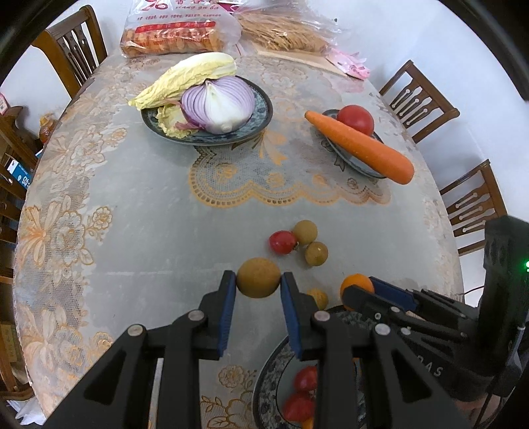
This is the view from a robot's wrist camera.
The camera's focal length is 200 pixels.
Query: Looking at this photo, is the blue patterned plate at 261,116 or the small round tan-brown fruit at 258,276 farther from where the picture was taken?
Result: Looks like the blue patterned plate.
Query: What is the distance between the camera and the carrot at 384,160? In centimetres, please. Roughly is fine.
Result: It's about 23 cm away.
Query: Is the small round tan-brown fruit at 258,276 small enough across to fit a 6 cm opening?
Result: Yes.
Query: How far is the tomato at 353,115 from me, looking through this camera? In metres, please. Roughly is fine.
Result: It's 0.25 m away.
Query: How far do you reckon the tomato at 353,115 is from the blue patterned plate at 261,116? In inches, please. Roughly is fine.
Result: Around 6 in, point to point.
